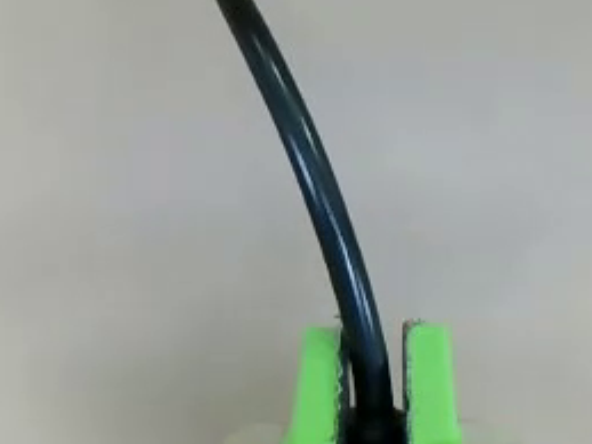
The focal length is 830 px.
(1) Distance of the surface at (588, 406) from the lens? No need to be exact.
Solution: Approx. 31 centimetres
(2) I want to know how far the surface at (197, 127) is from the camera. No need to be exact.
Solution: Approx. 31 centimetres
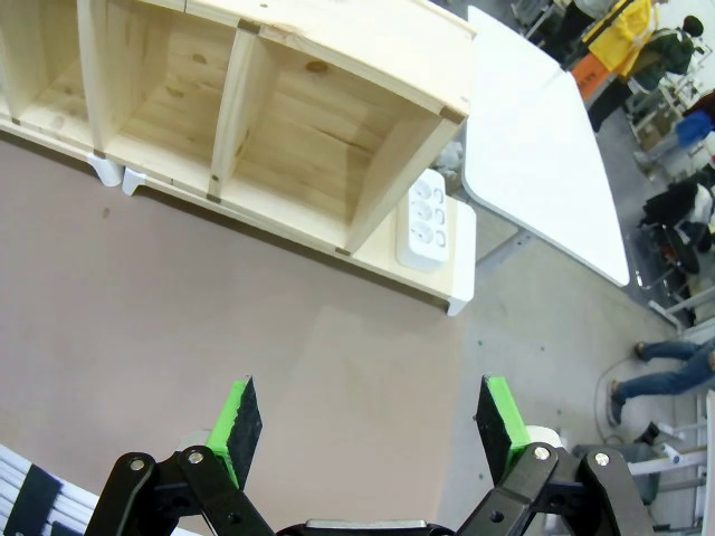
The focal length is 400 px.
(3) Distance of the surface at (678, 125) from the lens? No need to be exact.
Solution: Approx. 299 centimetres
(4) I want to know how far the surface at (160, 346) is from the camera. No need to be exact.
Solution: Approx. 46 centimetres
